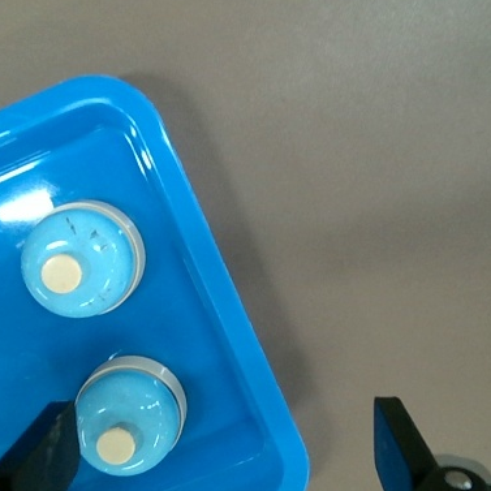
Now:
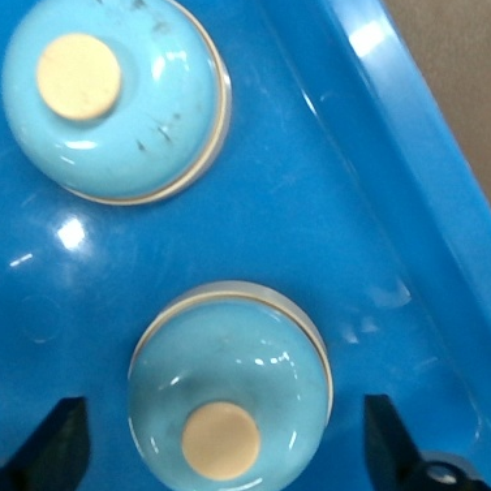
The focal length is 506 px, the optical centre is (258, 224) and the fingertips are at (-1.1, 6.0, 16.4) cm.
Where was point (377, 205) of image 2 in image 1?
[215, 326]
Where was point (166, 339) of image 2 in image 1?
[95, 390]
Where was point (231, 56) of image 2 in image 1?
[146, 239]
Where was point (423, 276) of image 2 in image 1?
[232, 368]
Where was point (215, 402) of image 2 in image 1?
[116, 425]
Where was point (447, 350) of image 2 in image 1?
[247, 405]
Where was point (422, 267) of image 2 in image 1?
[231, 364]
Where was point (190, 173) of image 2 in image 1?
[117, 305]
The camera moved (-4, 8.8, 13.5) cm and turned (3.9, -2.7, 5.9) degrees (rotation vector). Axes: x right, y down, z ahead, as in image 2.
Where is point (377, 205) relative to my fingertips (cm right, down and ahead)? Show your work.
Match in image 1: (215, 326)
Lens distortion: small
With the camera's turn undone = (215, 326) rotated by (-3.9, 2.7, -5.9) degrees = (251, 365)
Disparity in y = 365 − 205 = 160 px
Pixels from centre = 365 − 224 = 141 px
Depth = (focal length × move down − pixels from centre × move ahead) / disparity = (506 × 8.8 − 141 × 13.5) / 160 = (4452.8 − 1903.5) / 160 = 2549.3 / 160 = 15.9 cm
Right of the camera = (x − centre x) × depth / focal length = (377 − 258) × 15.9 / 506 = 3.7 cm
Down from the camera = (y − centre y) × depth / focal length = (205 − 224) × 15.9 / 506 = -0.6 cm
Offset = (right, down, depth) − fingertips = (3.7, -0.6, 15.9) − (-1.1, 6.0, 16.4) = (4.8, -6.6, -0.5) cm
Is that point where the fingertips would close? no
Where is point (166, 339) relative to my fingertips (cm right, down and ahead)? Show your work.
Match in image 1: (95, 390)
Lens distortion: small
With the camera's turn undone = (95, 390) rotated by (-3.9, 2.7, -5.9) degrees = (137, 442)
Disparity in y = 442 − 339 = 103 px
Pixels from centre = 442 − 224 = 218 px
Depth = (focal length × move down − pixels from centre × move ahead) / disparity = (506 × 8.8 − 218 × 13.5) / 103 = (4452.8 − 2943) / 103 = 1509.8 / 103 = 14.7 cm
Right of the camera = (x − centre x) × depth / focal length = (166 − 258) × 14.7 / 506 = -2.7 cm
Down from the camera = (y − centre y) × depth / focal length = (339 − 224) × 14.7 / 506 = 3.3 cm
Offset = (right, down, depth) − fingertips = (-2.7, 3.3, 14.7) − (-1.1, 6.0, 16.4) = (-1.6, -2.7, -1.7) cm
Is that point where the fingertips would close? no
